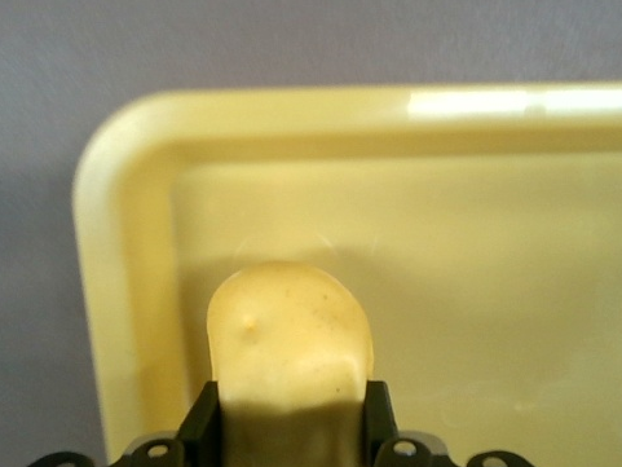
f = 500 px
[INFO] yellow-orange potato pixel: (291, 373)
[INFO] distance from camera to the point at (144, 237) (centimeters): 19.3
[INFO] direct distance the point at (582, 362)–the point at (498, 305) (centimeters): 4.8
